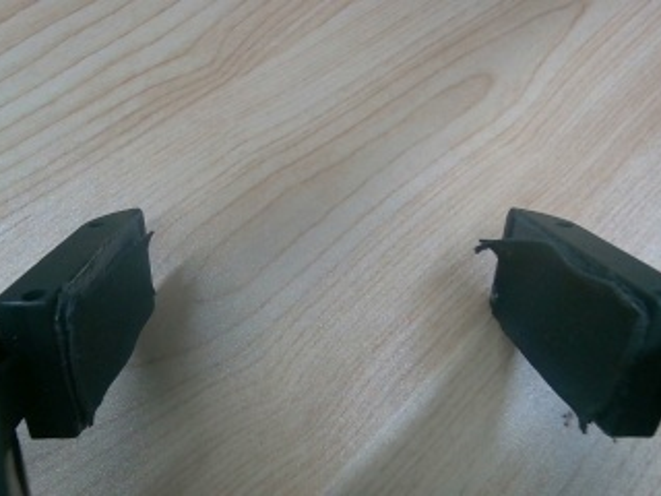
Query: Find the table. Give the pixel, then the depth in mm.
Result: (x=288, y=125), 125 millimeters
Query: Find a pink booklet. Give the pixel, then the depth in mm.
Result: not in view
